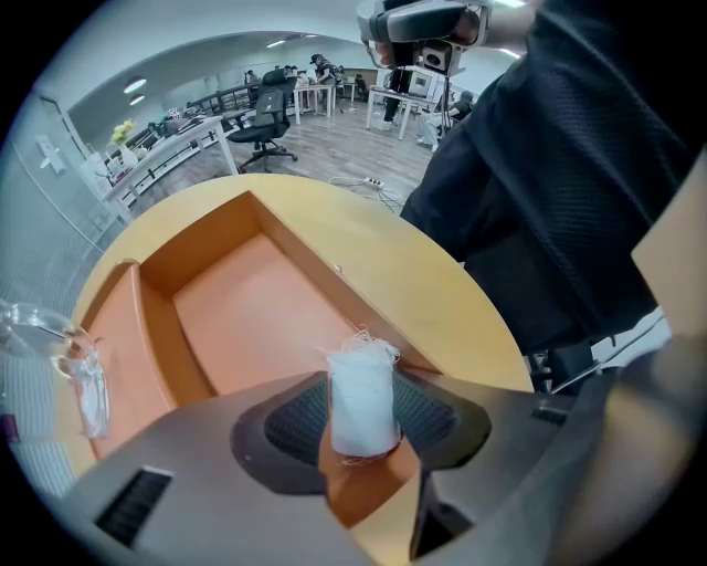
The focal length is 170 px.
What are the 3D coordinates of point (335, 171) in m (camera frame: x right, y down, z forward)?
(-0.206, -1.143, 1.486)

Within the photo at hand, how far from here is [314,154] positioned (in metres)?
1.651

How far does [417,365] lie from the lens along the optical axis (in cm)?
10.2

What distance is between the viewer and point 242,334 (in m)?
0.127

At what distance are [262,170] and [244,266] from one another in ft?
6.570

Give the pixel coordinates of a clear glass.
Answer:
[39,331]

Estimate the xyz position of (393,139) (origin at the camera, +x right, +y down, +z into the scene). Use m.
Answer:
(0.575, -2.187, 2.003)

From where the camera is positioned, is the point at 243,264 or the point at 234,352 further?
the point at 243,264

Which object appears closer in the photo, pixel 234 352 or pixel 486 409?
pixel 486 409

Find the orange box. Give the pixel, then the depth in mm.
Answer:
[249, 322], 132 mm

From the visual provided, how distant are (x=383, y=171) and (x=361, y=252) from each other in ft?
5.934

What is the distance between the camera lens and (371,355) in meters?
0.105

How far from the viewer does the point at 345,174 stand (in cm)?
147.5

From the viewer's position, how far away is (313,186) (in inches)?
9.04

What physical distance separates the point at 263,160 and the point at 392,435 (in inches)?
94.70

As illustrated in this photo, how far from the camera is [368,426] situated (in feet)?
0.290

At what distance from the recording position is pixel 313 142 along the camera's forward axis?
182.0 centimetres

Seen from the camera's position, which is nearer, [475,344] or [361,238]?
[475,344]

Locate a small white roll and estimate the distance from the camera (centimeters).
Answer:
(361,397), 9.5 centimeters

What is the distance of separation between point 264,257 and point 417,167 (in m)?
2.169
